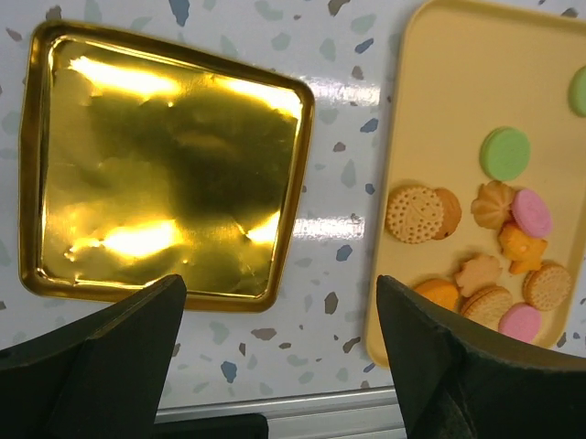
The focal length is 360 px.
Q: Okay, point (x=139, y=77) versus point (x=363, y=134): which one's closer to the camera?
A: point (x=139, y=77)
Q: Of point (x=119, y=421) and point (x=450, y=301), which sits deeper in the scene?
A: point (x=450, y=301)
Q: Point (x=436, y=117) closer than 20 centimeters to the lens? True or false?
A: False
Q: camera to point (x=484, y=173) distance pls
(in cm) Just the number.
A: 30.7
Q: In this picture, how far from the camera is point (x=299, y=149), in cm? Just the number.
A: 26.4
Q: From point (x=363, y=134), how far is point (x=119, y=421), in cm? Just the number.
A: 24.0
